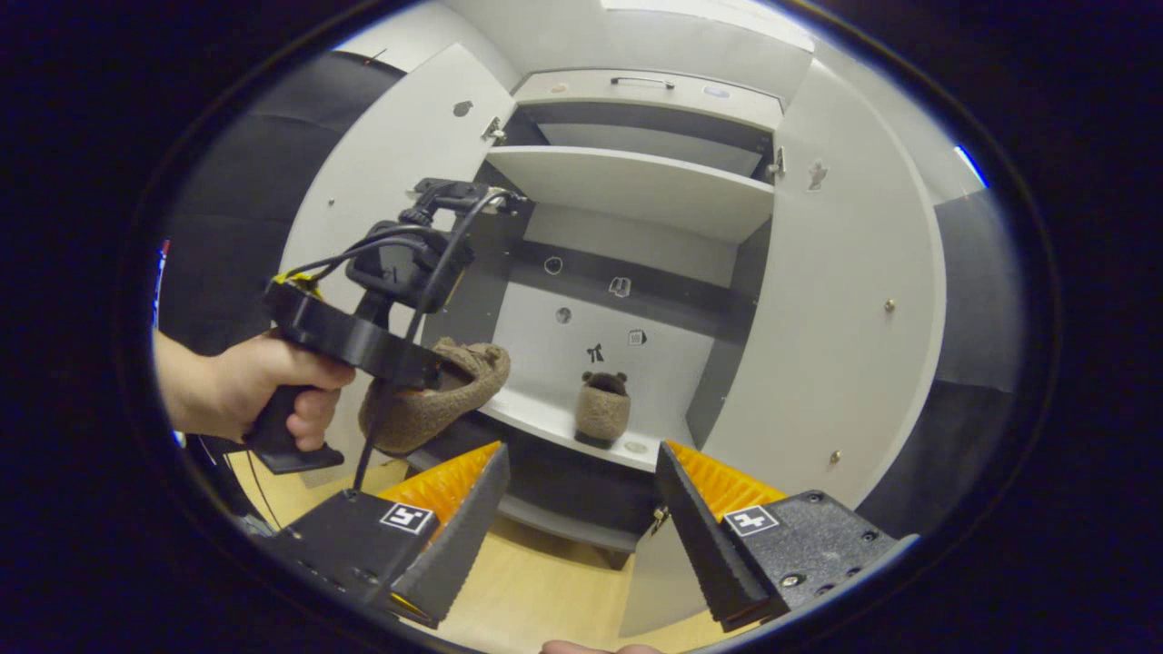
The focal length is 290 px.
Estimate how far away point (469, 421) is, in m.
0.656
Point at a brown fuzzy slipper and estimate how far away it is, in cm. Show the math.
Pixel: (603, 398)
Edge pixels: (578, 402), (629, 408)
Span in the image = √((629 − 578)² + (408 − 402)²) = 51 px
Physical span ≈ 6.8 cm
Depth = focal length × physical span ÷ span in the image = 290 × 6.8 ÷ 51 = 38.7 cm
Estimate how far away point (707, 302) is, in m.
0.564
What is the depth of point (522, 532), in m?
0.443
